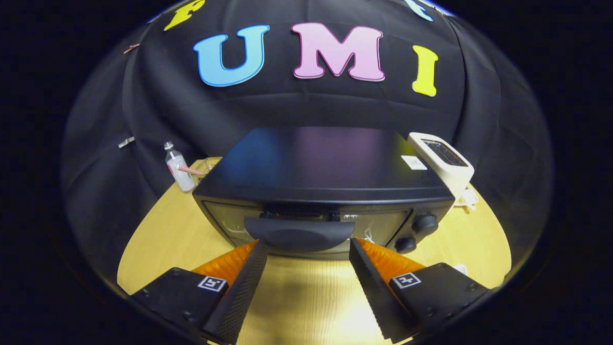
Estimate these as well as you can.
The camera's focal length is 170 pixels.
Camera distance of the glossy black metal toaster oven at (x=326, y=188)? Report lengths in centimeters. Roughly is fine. Roughly 16 cm from the viewpoint.
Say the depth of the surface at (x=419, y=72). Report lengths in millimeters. It's roughly 514 mm from the lens.
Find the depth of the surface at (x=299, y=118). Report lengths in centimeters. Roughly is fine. It's about 68 cm away.
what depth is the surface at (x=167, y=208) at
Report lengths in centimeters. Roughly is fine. About 38 cm.
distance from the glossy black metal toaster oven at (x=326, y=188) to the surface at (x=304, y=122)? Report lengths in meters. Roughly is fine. Looks like 0.59 m.
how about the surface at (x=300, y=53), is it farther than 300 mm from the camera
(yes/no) Yes
